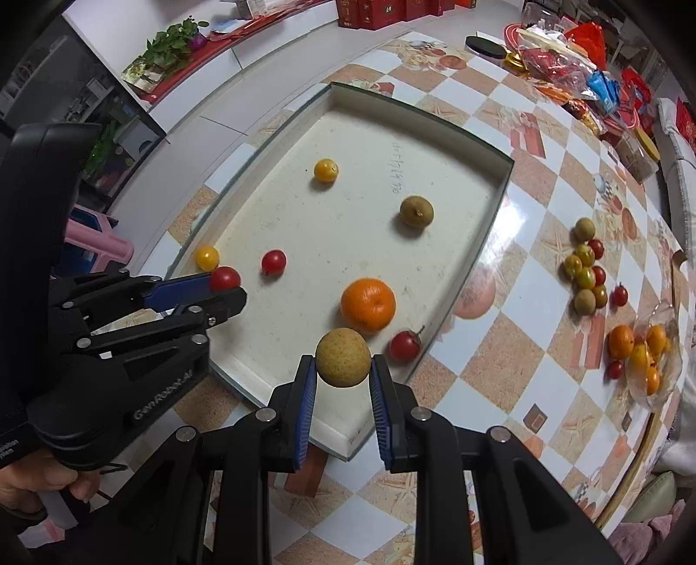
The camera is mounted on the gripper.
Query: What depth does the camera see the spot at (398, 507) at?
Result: Along the camera's viewing axis, the spot at (398, 507) is 178 millimeters out.
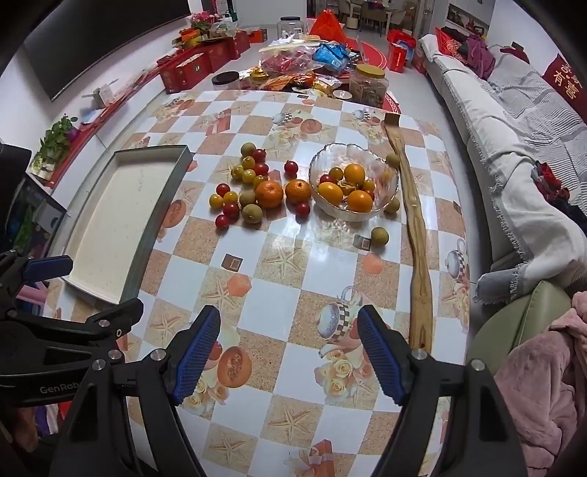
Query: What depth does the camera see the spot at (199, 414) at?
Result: Along the camera's viewing axis, the spot at (199, 414) is 216 millimeters out.
